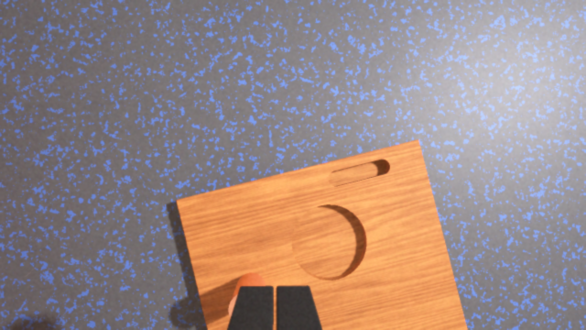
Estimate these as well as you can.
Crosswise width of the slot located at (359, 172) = 0.01 metres
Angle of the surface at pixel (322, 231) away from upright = 90°
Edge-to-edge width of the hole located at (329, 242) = 0.05 metres
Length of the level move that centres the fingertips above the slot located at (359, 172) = 0.07 metres
